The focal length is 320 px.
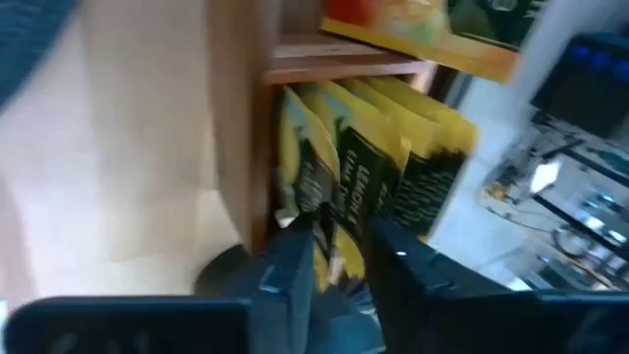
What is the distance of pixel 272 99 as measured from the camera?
0.102 meters

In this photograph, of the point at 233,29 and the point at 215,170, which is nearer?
the point at 233,29

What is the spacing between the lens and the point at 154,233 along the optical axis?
0.563ft

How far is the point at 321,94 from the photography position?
10.2 centimetres

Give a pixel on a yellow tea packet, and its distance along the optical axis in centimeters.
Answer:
(334, 156), 9.7 centimeters

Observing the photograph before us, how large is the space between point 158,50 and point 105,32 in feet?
0.058

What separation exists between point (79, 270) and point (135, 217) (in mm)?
40

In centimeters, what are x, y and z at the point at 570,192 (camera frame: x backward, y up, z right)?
(-300.8, -15.3, 244.1)

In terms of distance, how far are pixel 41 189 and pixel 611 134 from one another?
2380mm

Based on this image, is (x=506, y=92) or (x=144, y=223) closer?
(x=144, y=223)

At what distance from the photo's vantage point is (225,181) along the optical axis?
15.2cm

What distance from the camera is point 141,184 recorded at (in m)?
0.151

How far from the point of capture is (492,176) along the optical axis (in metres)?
2.453

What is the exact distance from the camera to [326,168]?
3.93 inches

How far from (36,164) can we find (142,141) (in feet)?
0.126

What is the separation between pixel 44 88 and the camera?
0.111 m

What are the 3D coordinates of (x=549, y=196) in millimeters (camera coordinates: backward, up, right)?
(-2976, -188, 2220)

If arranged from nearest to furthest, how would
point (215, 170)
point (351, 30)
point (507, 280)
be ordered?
point (351, 30) < point (215, 170) < point (507, 280)
